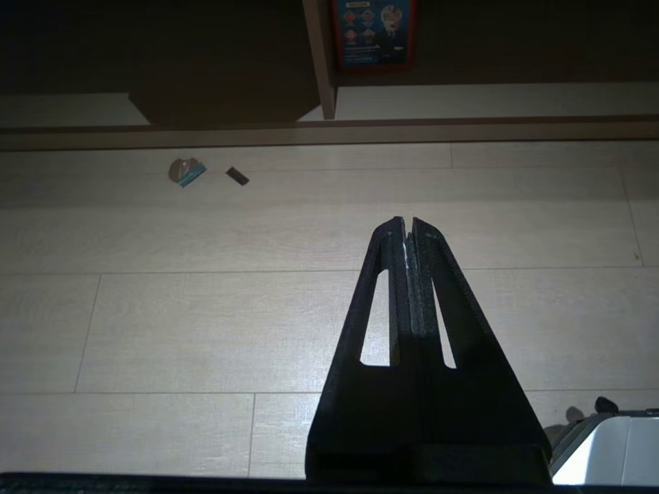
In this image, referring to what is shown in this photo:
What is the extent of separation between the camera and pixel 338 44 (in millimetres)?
757

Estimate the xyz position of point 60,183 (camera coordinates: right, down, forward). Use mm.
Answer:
(-500, -119, 873)

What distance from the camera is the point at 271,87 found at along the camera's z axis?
812 millimetres

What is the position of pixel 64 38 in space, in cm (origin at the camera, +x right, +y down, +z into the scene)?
(-50.8, -40.3, 90.2)

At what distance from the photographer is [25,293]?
0.800m

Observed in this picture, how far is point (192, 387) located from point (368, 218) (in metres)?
0.395

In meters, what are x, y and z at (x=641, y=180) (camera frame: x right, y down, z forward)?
(0.564, -0.120, 0.755)

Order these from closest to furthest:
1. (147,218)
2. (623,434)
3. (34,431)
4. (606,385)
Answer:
1. (623,434)
2. (606,385)
3. (34,431)
4. (147,218)

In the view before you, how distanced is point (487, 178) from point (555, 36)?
0.971ft

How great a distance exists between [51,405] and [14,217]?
360mm

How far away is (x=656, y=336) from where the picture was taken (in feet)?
2.154

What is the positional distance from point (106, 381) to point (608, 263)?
32.94 inches

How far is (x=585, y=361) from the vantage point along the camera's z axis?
2.145 ft

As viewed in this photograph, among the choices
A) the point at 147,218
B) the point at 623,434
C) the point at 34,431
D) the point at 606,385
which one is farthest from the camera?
the point at 147,218

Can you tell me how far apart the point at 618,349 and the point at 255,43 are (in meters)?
0.822

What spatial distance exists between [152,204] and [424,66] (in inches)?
21.75

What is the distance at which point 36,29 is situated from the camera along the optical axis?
0.917 meters

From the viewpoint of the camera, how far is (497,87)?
764mm

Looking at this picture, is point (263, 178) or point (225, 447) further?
point (263, 178)

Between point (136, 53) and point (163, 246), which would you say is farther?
point (136, 53)

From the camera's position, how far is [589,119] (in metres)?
0.733

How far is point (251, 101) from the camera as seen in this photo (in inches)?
31.80

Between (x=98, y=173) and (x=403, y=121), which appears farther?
(x=98, y=173)
